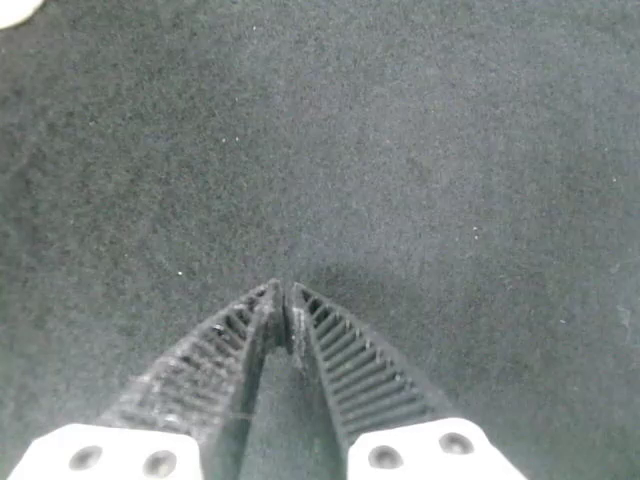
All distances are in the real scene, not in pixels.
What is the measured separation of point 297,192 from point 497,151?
0.069 meters

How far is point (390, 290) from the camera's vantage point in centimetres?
14.0

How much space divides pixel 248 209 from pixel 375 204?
40mm

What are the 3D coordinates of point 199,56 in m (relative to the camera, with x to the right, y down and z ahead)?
(-0.036, -0.056, 0.145)

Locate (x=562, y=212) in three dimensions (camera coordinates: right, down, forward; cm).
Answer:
(8.2, -0.7, 15.1)

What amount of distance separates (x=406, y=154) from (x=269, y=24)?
62mm

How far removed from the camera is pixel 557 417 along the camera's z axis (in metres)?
0.139

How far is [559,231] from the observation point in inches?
5.89

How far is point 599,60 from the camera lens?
16.2 cm

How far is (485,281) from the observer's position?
0.472 feet

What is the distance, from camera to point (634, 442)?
140mm

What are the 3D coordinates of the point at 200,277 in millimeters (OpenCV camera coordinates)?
(-34, 13, 134)

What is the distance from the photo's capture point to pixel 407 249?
0.143 metres

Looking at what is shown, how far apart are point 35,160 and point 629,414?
0.197m

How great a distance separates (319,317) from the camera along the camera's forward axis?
0.364ft

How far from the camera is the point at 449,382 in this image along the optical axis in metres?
0.137

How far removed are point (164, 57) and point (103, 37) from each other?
0.063 ft

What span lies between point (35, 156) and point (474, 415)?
15.1 cm
